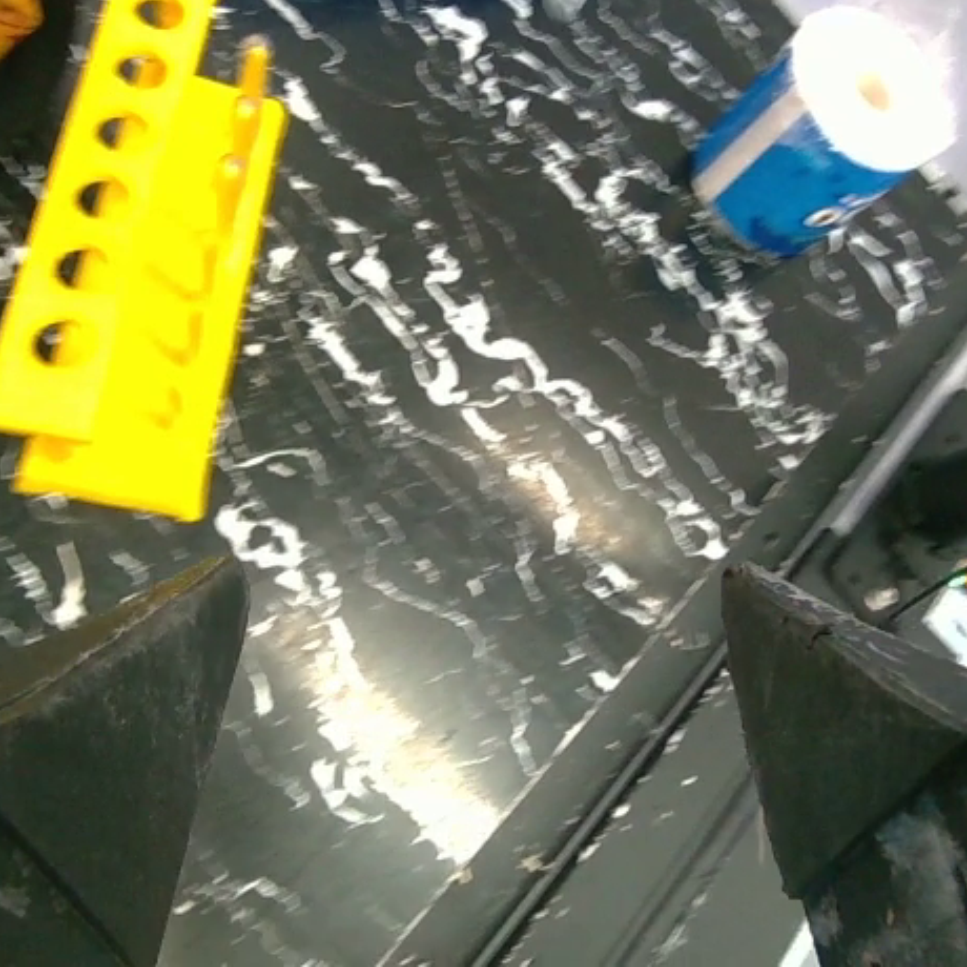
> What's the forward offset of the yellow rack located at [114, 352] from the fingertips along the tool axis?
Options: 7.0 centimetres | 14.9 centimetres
14.9 centimetres
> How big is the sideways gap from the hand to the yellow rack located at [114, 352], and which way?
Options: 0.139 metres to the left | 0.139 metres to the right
0.139 metres to the left
